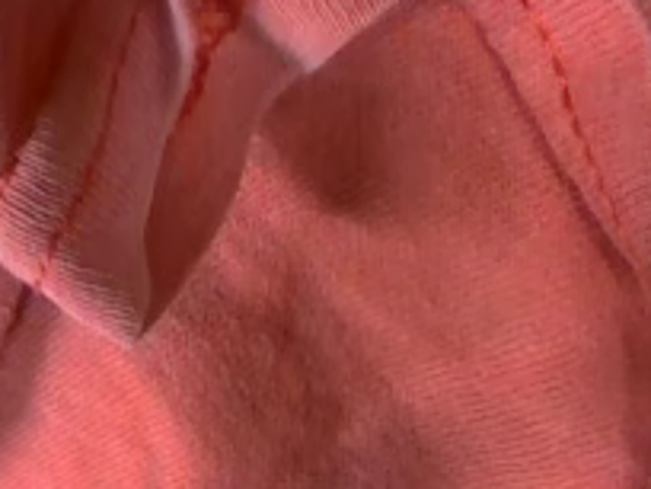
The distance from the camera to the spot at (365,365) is 113mm.
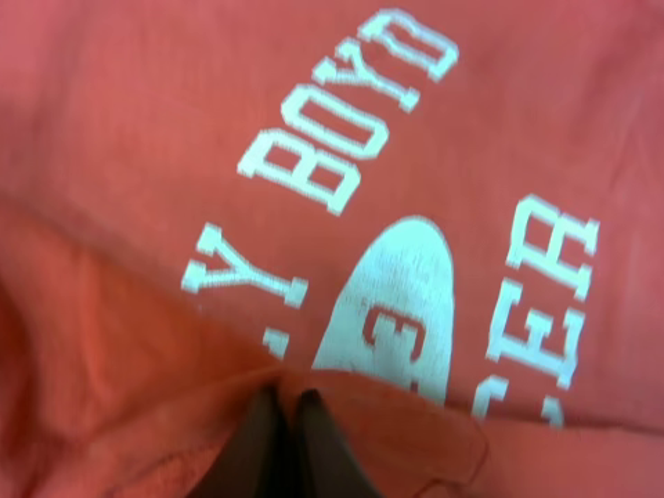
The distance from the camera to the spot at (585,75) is 234mm.
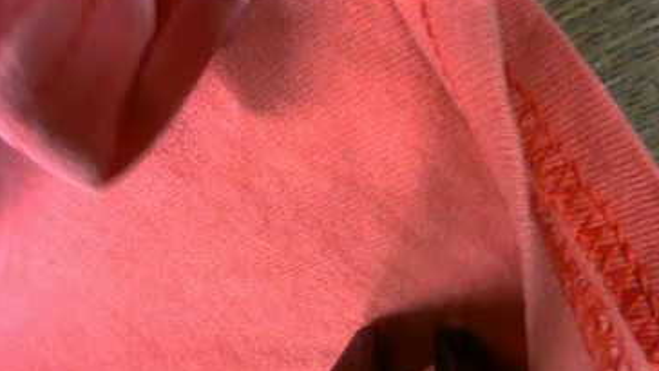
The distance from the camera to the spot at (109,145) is 107mm.
